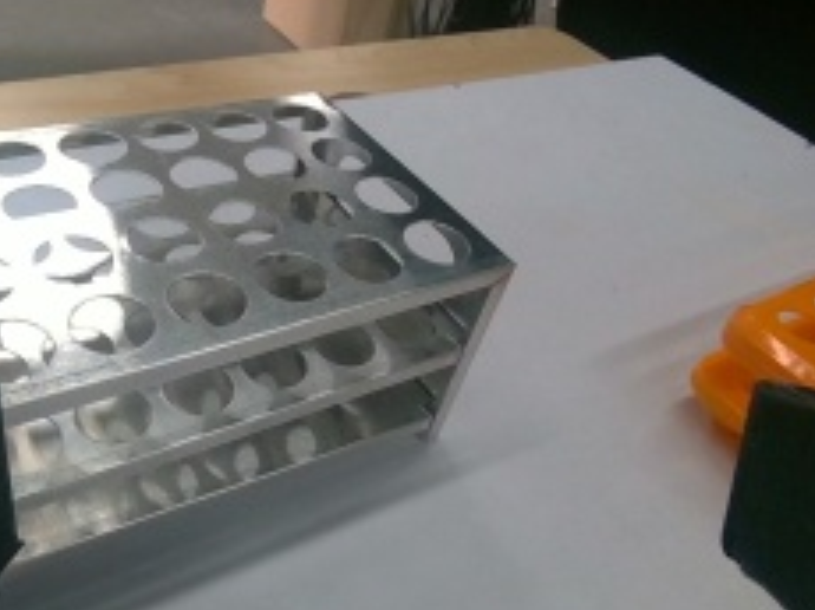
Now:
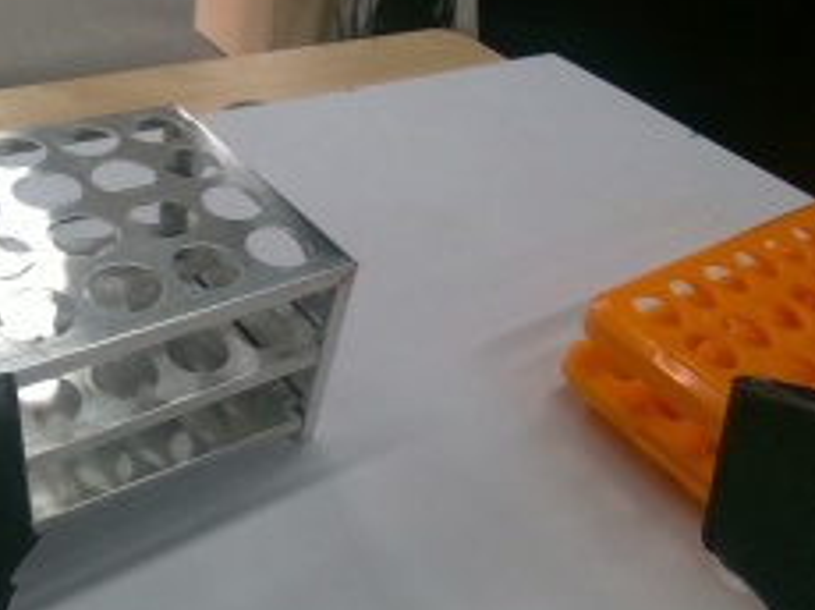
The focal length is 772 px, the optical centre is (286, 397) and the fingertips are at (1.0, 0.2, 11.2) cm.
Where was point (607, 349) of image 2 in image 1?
[747, 362]
